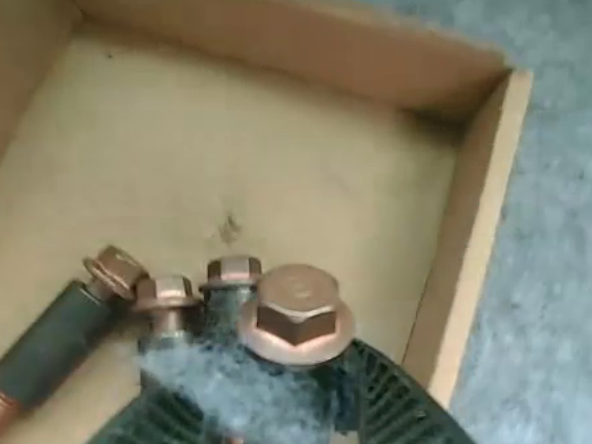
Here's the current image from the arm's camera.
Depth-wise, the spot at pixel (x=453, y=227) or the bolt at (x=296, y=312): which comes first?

The bolt at (x=296, y=312), I think.

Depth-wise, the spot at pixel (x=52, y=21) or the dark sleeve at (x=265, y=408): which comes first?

The dark sleeve at (x=265, y=408), I think.

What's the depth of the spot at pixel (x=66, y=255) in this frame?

Its depth is about 19.7 centimeters.

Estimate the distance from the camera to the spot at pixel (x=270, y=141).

Roughly 20.7 centimeters.

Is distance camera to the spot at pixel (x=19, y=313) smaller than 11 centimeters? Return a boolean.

False

